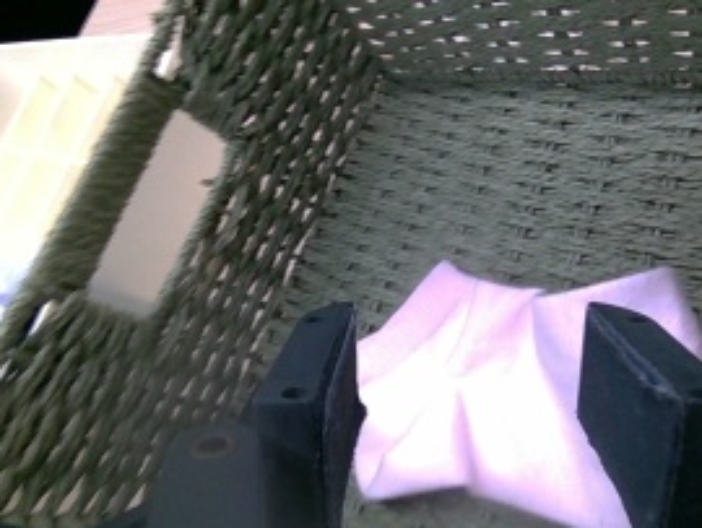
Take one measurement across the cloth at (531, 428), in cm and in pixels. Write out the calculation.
Real size ≈ 7.7 cm
Opposite edges: (530, 511), (535, 290)
Apparent size = √((535 - 530)² + (511 - 290)²) = 221 px
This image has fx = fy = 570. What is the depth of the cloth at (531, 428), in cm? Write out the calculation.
Distance from the camera = focal length · real size / apparent size = 570 · 7.7 / 221 = 19.9 cm
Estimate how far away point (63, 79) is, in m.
0.405
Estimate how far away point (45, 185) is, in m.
0.372
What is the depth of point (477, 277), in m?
0.237
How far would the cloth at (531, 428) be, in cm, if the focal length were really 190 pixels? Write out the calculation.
Distance from the camera = focal length · real size / apparent size = 190 · 7.7 / 221 = 6.6 cm
